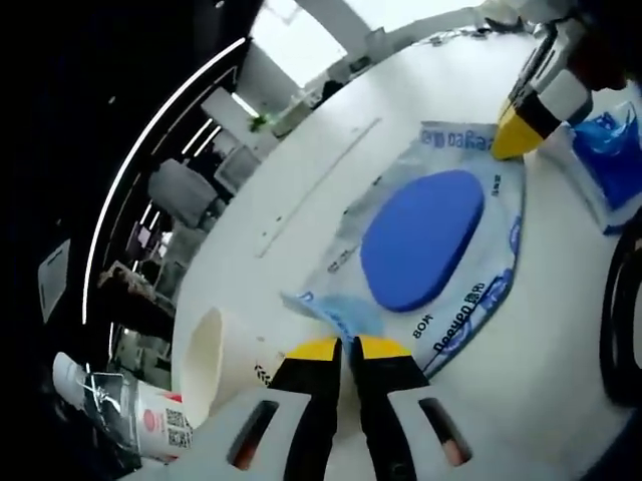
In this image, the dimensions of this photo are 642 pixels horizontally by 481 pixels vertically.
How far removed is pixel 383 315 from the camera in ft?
0.39

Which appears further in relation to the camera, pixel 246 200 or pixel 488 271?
pixel 246 200

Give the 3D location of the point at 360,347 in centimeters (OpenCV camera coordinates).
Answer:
(0.8, 4.6, 9.1)

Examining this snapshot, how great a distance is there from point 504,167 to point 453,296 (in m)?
0.10

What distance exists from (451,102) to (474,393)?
1.015ft

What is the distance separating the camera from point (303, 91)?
8.678 feet

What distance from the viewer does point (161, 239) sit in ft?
7.51

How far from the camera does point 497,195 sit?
109 millimetres

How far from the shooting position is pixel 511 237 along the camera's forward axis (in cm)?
9.0

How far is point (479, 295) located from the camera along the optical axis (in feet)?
0.29

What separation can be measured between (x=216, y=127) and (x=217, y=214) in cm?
398.9

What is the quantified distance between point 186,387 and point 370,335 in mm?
124

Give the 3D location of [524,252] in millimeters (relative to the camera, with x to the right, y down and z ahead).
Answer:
(103, 3, 88)

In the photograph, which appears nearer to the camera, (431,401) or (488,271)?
(431,401)

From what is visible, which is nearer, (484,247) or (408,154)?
(484,247)

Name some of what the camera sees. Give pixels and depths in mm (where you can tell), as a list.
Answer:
- paper cup (217,361)
- packet (432,250): 117 mm

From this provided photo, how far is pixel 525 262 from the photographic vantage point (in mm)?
86

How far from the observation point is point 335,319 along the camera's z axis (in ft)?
0.43
